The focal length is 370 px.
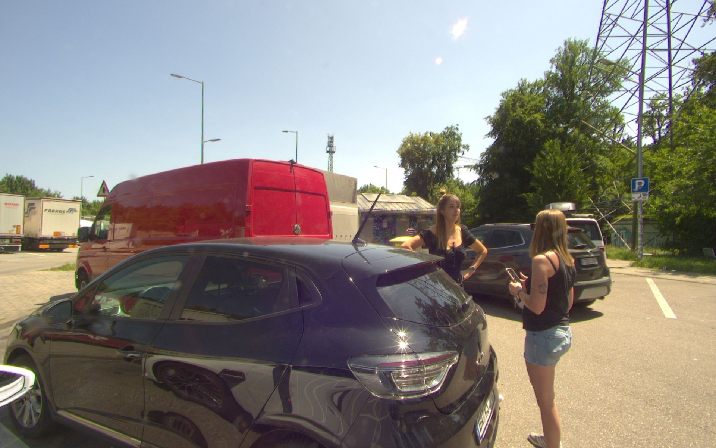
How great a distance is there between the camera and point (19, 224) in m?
25.3

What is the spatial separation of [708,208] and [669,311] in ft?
35.1

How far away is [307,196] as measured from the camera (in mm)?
5784

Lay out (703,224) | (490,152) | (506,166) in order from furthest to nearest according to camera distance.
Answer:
(490,152) → (506,166) → (703,224)

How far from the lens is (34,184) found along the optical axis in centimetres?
6926

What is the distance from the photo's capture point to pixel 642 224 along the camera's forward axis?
35007 millimetres

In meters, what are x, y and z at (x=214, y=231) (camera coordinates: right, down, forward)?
(-2.07, 0.01, 5.24)

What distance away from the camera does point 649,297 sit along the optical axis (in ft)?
28.0

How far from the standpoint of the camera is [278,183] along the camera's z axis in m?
5.31

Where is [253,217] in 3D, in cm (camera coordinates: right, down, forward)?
(-142, -17, 494)

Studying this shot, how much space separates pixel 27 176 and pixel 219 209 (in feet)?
288

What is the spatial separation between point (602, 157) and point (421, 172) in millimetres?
26714

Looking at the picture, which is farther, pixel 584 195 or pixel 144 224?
pixel 584 195

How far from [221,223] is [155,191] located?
2.09 meters

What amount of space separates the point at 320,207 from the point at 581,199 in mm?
31283

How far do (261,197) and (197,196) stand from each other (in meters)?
1.20

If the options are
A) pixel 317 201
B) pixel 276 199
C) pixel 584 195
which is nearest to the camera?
pixel 276 199

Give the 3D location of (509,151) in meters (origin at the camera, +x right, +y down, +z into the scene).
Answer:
(21.36, -10.84, 51.91)

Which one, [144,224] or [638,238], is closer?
[144,224]

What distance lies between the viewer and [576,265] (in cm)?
223

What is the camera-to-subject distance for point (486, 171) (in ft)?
169

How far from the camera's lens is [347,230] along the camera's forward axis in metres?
9.19

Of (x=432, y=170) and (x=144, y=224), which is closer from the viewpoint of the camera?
(x=144, y=224)
